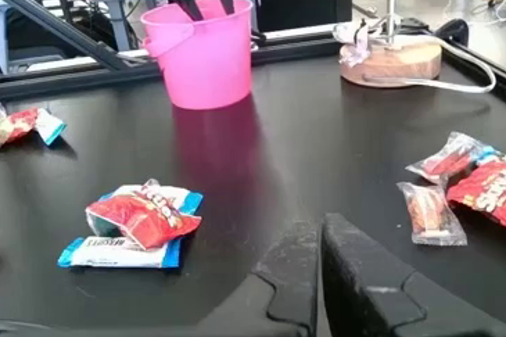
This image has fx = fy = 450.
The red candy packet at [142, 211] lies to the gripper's left.
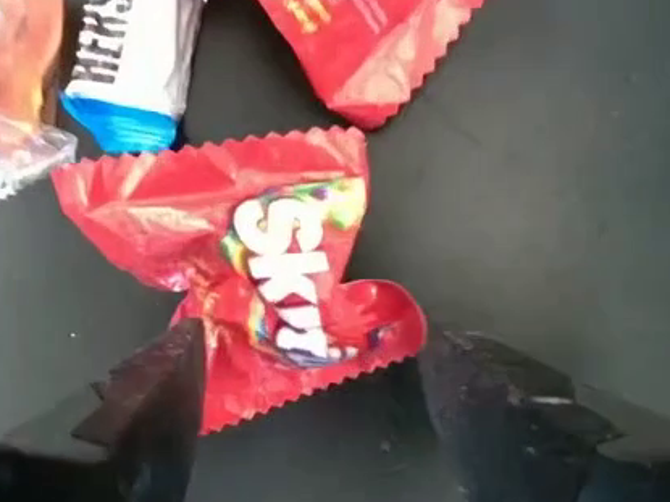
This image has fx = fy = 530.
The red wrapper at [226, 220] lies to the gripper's left.
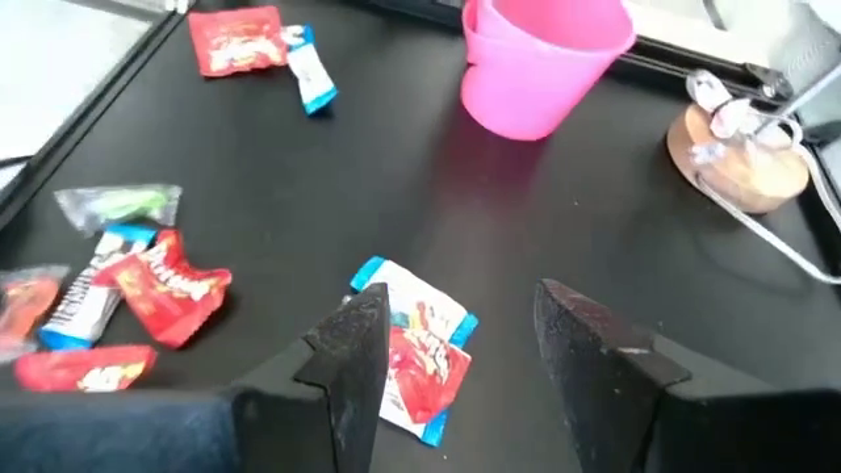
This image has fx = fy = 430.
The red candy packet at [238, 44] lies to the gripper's left.
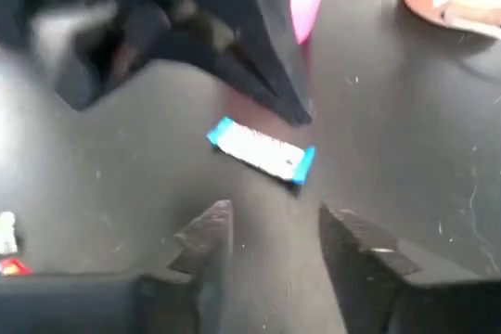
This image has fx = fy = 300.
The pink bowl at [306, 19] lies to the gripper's right.
